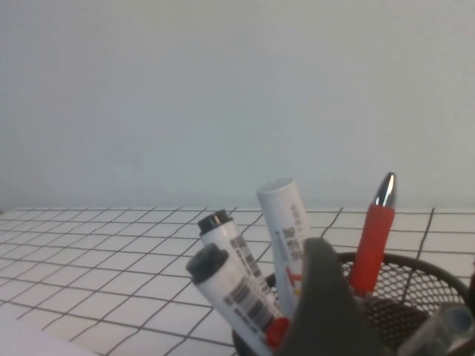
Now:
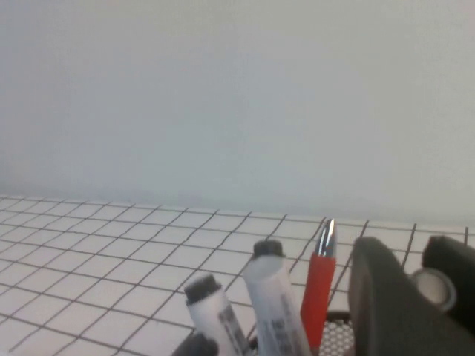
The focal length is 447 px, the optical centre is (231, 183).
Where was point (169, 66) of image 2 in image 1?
[185, 68]
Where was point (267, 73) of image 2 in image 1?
[279, 67]
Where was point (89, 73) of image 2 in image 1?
[109, 81]
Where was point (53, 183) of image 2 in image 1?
[76, 192]
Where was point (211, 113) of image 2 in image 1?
[226, 110]
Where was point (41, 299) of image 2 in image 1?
[65, 291]
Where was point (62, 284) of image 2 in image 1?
[85, 278]
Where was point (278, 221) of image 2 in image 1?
hidden
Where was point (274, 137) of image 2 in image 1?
[289, 130]
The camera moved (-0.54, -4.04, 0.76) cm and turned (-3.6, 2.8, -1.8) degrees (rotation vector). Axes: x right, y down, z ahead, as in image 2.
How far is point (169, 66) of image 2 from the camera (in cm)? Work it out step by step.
In image 1: (185, 68)
Lens distortion: small
Corrected for the turn = (185, 68) rotated by (3.6, -2.8, 1.8) degrees = (166, 35)
Parallax in y = 35 - 66 = -31 px
Pixels from centre = 35 - 183 = -148 px
Depth = (focal length * move down - pixels from centre * move ahead) / parallax = (447 * (-4.04) - (-148) * 0.76) / (-31) = (-1805.88 - (-112.48)) / (-31) = -1693.4 / (-31) = 54.6 cm
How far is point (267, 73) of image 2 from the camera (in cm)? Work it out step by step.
In image 1: (279, 67)
Lens distortion: small
Corrected for the turn = (279, 67) rotated by (3.6, -2.8, 1.8) degrees = (262, 38)
Parallax in y = 38 - 73 = -35 px
Pixels from centre = 38 - 183 = -145 px
Depth = (focal length * move down - pixels from centre * move ahead) / parallax = (447 * (-4.04) - (-145) * 0.76) / (-35) = (-1805.88 - (-110.2)) / (-35) = -1695.68 / (-35) = 48.4 cm
